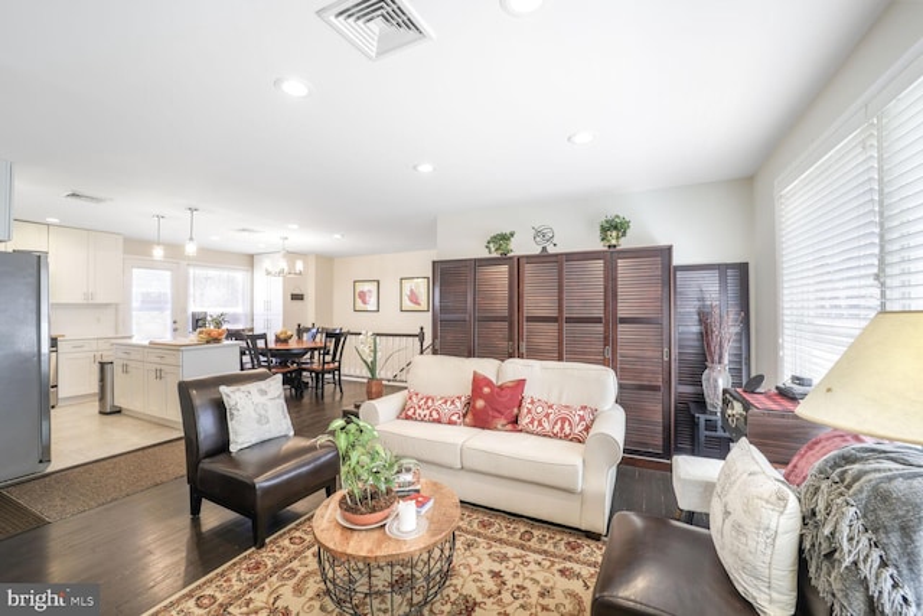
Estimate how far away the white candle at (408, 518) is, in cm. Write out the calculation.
Endpoints: (406, 499), (407, 533)
Real size: about 14.2 cm
Size in pixels = sqrt((407 - 406)^2 + (533 - 499)^2) = 34 px
Focal length: about 380 px
Distance from the camera = focal length * real size / size in pixels = 380 * 14.2 / 34 = 158.7 cm
